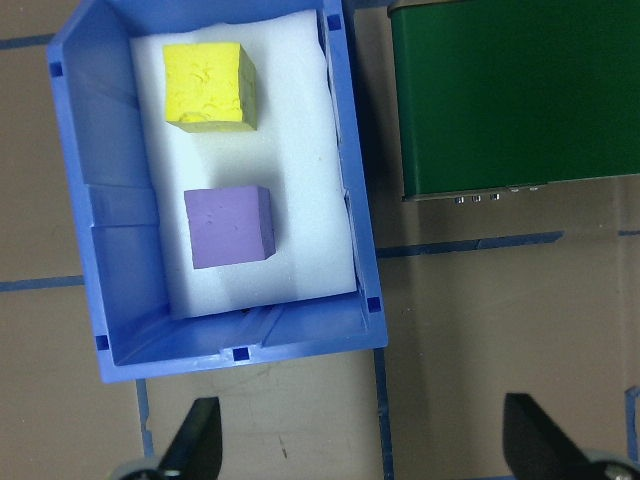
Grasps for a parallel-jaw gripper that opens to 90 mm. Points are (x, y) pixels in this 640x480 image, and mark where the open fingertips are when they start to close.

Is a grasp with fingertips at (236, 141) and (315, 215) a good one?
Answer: No

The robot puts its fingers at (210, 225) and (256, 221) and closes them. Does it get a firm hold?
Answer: No

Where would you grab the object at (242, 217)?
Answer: [[187, 230], [280, 221]]

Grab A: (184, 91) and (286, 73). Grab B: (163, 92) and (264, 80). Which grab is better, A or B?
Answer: B

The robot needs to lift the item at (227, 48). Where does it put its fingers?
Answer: [[212, 145], [213, 39]]

